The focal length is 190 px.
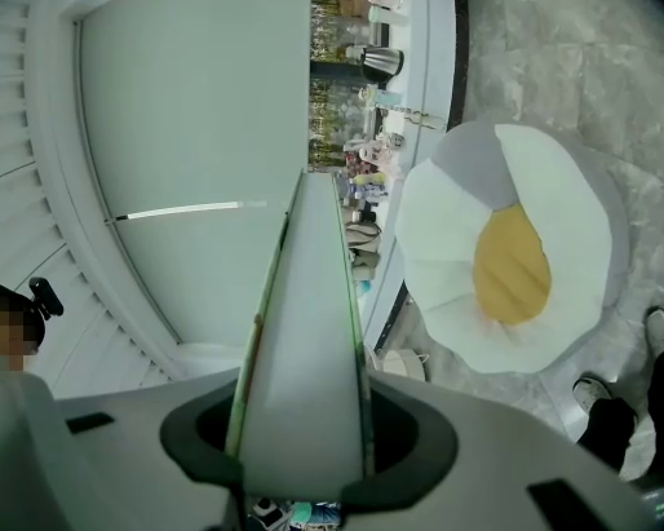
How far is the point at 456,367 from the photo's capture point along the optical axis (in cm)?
102.2

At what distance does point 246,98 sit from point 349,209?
111.6cm

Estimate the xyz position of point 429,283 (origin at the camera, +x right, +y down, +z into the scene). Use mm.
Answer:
(464, 83, 886)

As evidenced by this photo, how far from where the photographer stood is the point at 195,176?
1.040 metres

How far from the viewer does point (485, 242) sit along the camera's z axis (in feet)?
2.177

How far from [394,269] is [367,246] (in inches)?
13.05

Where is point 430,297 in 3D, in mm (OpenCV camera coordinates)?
(471, 150, 879)

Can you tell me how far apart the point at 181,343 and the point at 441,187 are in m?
3.051

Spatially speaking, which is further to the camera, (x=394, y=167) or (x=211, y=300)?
(x=211, y=300)

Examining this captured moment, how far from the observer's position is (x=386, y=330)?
1.941 metres

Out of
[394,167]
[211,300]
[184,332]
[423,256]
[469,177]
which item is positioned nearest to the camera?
[469,177]

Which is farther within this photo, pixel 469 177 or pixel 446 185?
pixel 446 185

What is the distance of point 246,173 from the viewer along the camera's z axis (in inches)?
43.30

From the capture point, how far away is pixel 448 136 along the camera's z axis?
0.545m

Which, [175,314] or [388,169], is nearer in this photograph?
[388,169]

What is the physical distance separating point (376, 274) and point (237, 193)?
1142 mm

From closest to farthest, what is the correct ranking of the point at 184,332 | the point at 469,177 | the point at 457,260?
the point at 469,177 → the point at 457,260 → the point at 184,332

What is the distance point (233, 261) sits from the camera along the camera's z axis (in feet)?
4.769

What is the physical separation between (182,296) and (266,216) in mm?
1237

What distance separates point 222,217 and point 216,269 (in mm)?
483

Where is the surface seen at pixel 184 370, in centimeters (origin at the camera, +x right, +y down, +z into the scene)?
(-208.8, 149.6, 212.1)

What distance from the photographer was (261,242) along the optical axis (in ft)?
4.569

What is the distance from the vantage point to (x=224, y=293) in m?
1.636
